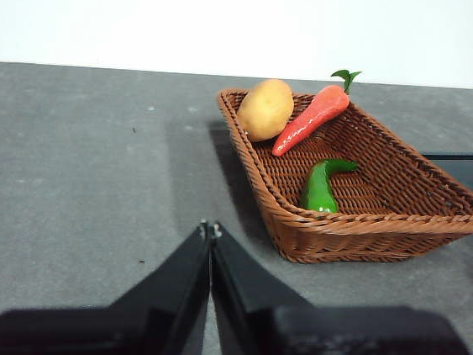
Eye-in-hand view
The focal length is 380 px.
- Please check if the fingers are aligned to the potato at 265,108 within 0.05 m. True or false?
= false
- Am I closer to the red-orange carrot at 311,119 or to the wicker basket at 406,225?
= wicker basket
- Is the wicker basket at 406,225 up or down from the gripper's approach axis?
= down
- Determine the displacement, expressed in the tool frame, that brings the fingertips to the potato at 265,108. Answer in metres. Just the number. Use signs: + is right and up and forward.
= 0.065, -0.032, 0.330
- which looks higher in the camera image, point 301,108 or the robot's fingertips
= point 301,108
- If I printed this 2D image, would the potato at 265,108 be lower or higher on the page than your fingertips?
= higher
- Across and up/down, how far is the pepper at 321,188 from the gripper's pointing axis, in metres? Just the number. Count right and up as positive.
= 0.104, -0.081
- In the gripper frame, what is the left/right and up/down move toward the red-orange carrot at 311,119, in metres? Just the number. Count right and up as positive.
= 0.129, -0.053
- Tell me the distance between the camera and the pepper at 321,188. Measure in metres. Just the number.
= 0.358
